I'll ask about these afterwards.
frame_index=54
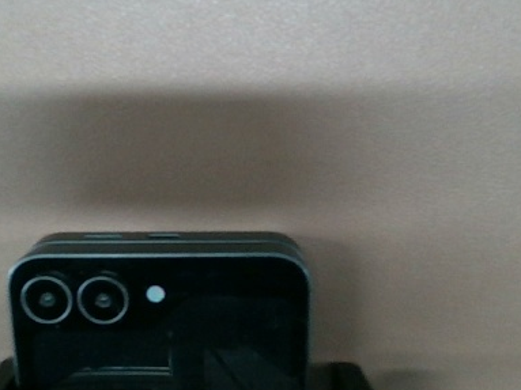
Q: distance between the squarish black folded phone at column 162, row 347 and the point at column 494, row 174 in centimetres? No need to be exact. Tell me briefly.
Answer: Around 9 centimeters.
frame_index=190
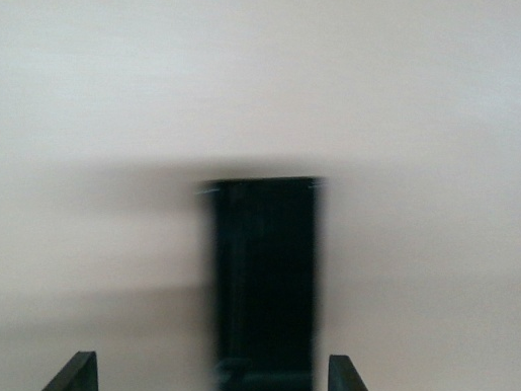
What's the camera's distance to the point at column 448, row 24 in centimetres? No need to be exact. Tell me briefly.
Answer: Depth: 25 centimeters.
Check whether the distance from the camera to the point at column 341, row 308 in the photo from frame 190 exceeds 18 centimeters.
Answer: Yep
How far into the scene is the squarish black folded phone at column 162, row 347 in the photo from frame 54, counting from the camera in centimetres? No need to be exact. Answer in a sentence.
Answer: That's 12 centimeters.
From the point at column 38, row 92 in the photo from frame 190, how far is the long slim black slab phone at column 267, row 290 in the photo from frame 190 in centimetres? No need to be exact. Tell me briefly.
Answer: Roughly 17 centimeters.
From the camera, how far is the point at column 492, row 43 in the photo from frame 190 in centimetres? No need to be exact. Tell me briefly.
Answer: Somewhere near 26 centimeters.
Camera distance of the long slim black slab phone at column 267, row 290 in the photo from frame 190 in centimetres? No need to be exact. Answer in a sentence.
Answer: I'd estimate 23 centimeters.
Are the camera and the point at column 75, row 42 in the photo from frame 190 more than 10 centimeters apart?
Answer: Yep
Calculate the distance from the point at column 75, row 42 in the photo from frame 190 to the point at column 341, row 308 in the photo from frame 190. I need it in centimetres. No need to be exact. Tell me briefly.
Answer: Best guess: 24 centimeters.
